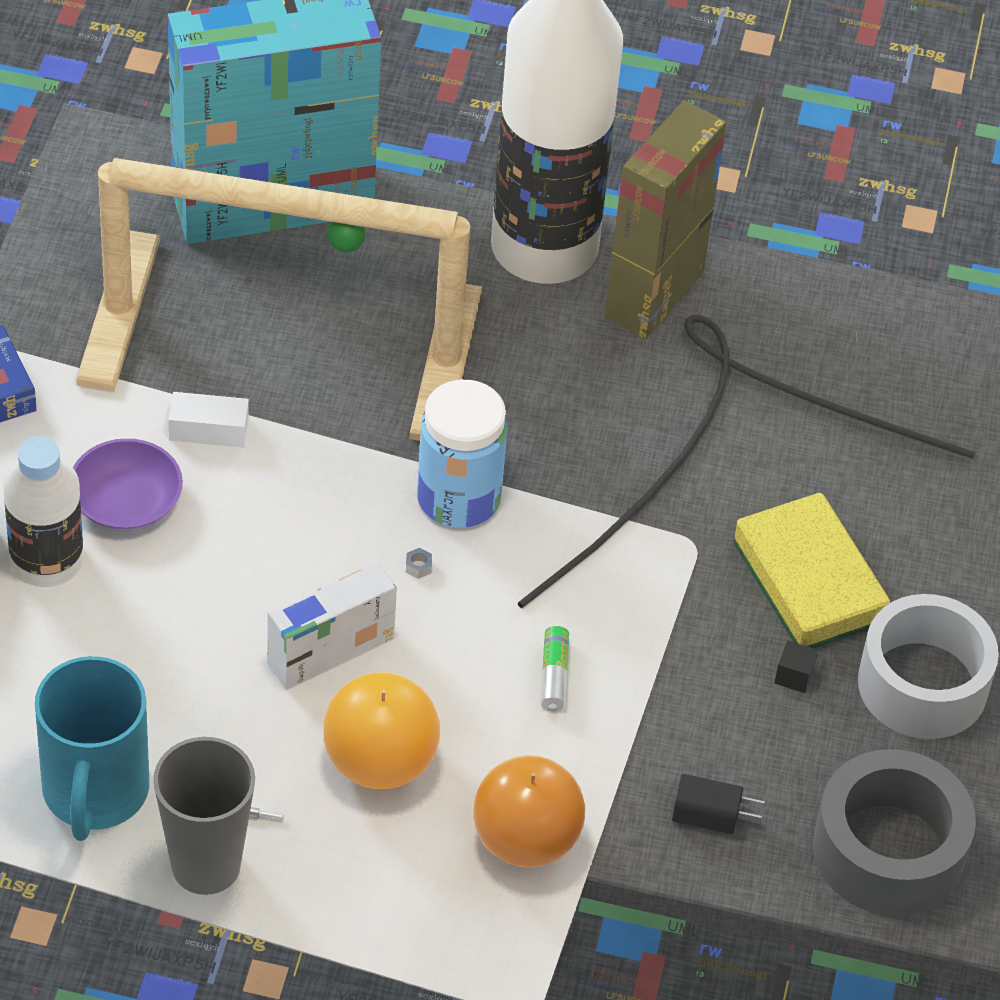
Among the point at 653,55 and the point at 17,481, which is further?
the point at 653,55

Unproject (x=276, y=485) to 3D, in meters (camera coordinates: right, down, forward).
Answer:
(-0.170, -0.011, 2.649)

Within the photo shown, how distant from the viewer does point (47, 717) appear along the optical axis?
2432 millimetres

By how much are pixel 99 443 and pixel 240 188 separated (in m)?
0.229

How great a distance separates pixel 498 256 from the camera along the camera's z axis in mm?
2802

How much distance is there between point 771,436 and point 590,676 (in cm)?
27.7

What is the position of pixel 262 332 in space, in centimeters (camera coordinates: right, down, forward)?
(-18.8, -13.2, 274.6)

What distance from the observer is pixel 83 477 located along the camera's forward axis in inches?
103.52

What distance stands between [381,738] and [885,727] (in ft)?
1.257

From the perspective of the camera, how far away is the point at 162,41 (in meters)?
3.781

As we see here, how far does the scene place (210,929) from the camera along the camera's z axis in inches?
121.97

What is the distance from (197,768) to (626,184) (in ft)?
1.915

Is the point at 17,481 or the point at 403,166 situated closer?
the point at 17,481

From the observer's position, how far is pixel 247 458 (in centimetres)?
266.4

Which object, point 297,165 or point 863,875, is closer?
point 863,875

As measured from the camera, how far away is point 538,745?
2516 millimetres

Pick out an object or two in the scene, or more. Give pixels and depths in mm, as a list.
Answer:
- battery [554, 668]: 2536 mm
- bowl [127, 483]: 2637 mm

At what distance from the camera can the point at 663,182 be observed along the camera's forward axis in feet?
8.625
